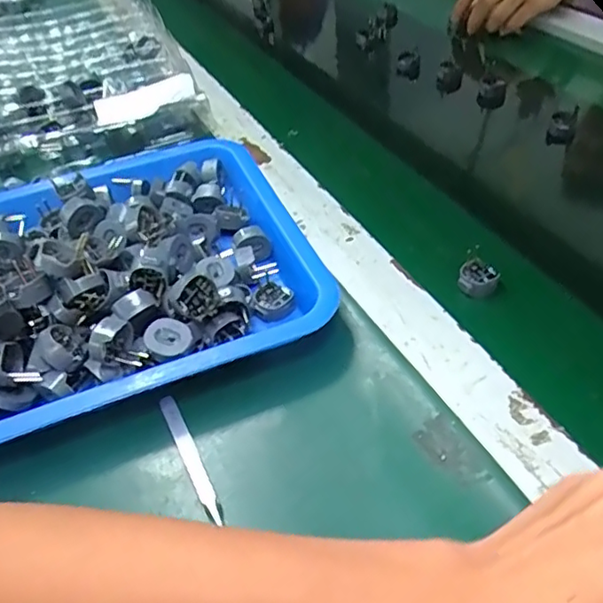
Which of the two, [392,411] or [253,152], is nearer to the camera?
[392,411]

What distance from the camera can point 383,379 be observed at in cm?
36.4

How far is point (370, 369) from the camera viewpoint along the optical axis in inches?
14.65

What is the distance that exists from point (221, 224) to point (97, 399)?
0.604ft

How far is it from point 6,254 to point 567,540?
0.36 metres

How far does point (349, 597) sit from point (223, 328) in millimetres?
194

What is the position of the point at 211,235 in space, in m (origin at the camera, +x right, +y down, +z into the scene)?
(-0.070, -0.051, 0.464)

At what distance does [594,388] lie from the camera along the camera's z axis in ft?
1.20

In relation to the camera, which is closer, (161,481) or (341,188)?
(161,481)

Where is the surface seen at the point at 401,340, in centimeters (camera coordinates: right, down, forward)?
(6.5, 2.5, 39.2)

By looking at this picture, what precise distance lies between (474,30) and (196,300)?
59.9 cm

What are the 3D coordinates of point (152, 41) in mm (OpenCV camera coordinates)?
(-182, -319, 733)

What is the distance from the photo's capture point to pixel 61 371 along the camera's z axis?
1.206 ft

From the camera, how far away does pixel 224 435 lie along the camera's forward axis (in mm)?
358

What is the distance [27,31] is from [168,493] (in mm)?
779

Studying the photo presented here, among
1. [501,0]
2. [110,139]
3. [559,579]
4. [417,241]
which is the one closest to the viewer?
[559,579]

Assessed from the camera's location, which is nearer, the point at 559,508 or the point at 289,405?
the point at 559,508

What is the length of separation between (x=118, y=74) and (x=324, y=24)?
4.331ft

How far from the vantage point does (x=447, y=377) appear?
0.36 m

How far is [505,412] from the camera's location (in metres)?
0.34

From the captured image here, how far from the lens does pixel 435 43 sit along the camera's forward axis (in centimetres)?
106.6

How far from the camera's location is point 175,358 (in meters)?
0.36

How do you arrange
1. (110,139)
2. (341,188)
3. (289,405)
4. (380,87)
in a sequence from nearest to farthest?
(289,405) → (341,188) → (110,139) → (380,87)
